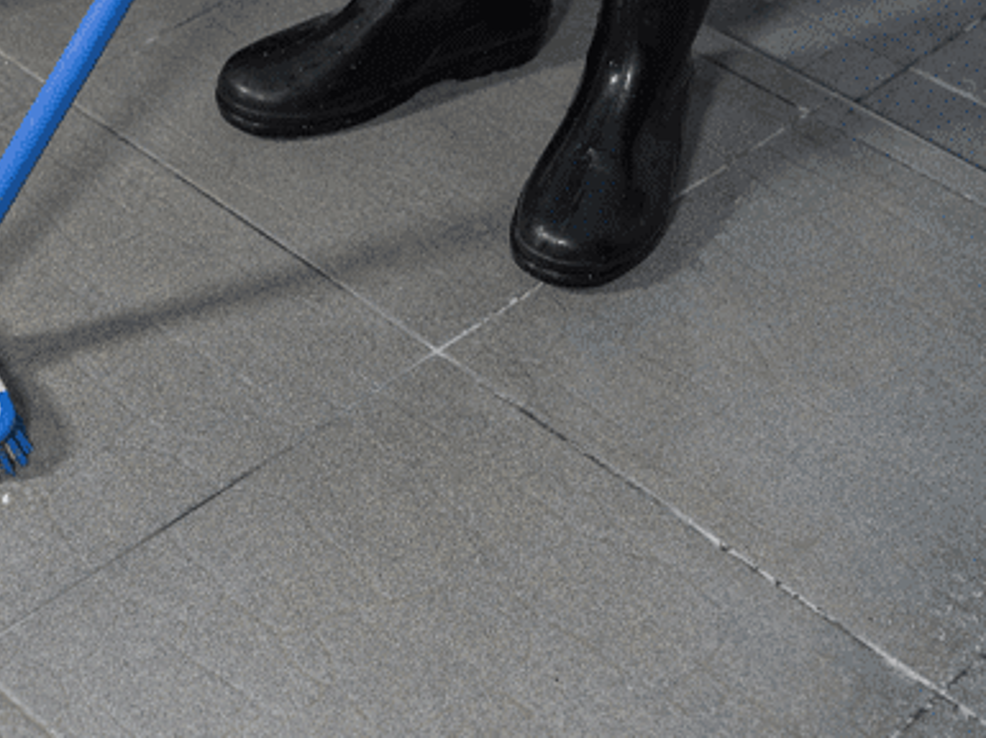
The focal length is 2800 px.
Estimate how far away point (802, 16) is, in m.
2.327
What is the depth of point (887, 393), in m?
1.966
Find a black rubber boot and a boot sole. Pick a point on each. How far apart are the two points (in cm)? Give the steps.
Black rubber boot: pixel (631, 73), depth ≈ 206.5 cm
Boot sole: pixel (387, 101), depth ≈ 219.5 cm
Offset in the image plane ≈ 17.0 cm
Depth offset = 219.5 − 206.5 = 13.0 cm
Total distance = √(offset in the image plane² + depth offset²) = √(17.0² + 13.0²) = 21.4 cm
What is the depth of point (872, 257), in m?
2.075
